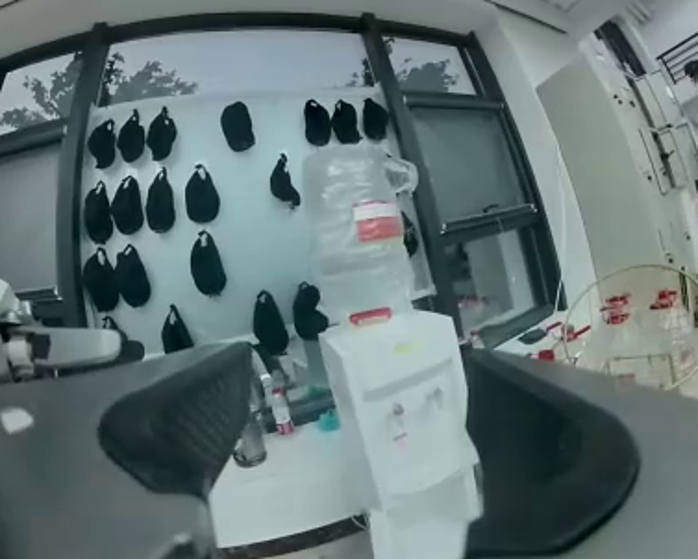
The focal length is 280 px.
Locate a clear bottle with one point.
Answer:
(358, 234)

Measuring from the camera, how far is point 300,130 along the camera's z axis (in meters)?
1.230

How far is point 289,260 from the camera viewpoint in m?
1.226

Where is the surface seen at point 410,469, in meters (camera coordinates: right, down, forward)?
(0.150, 0.496, 0.678)

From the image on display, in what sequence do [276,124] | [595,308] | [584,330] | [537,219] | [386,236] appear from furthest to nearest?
[537,219] > [595,308] > [276,124] > [584,330] > [386,236]

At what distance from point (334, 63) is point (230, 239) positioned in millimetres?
1129

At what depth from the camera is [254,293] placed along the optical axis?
118.6 centimetres

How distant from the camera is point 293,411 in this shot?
1.174 m

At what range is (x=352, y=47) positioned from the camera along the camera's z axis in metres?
1.309

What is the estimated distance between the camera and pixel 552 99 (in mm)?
1200

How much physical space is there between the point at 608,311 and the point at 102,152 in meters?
2.452

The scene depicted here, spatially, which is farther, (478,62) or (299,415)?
(478,62)

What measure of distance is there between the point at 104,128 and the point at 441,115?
5.864 ft

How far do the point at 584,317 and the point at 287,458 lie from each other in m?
1.726

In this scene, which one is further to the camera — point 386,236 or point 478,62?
point 478,62

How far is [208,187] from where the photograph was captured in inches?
42.91

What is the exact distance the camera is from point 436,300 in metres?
1.395

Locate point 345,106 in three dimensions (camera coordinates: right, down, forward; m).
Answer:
(-0.025, -0.877, 1.249)
